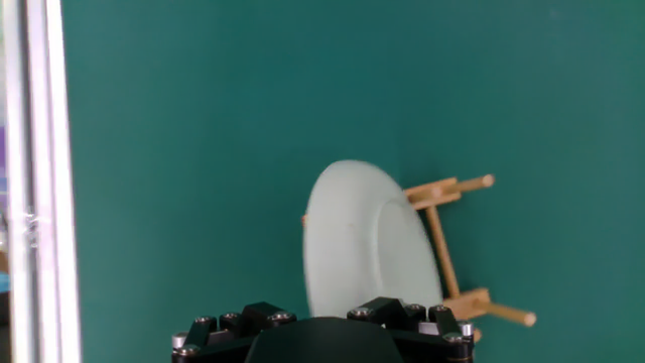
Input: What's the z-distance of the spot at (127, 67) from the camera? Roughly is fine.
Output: roughly 17 in
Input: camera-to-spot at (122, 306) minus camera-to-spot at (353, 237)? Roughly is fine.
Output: roughly 5 in
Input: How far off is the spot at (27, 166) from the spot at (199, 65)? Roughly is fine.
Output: roughly 7 in
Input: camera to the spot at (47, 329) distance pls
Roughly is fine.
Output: roughly 16 in
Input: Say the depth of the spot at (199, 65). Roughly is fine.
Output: roughly 18 in
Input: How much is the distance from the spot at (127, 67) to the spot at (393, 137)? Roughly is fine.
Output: roughly 11 in
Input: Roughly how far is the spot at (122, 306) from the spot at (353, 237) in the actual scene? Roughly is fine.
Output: roughly 10 in
